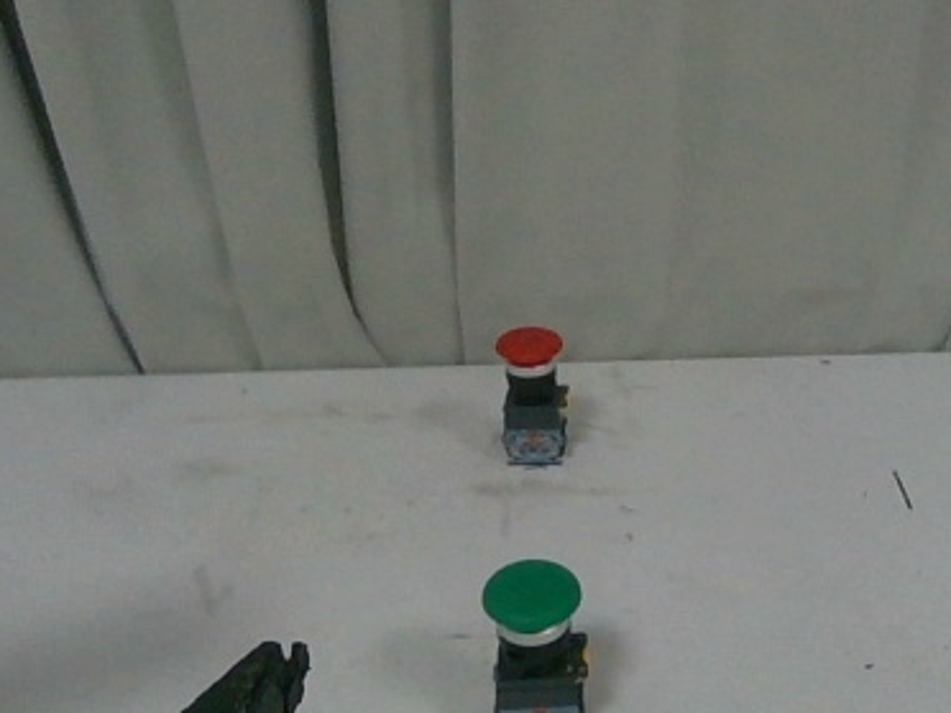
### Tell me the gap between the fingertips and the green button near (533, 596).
293 mm

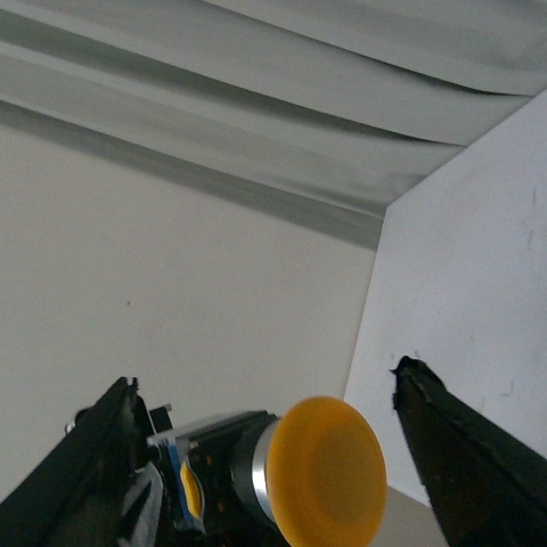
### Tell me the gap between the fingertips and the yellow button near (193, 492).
37 mm

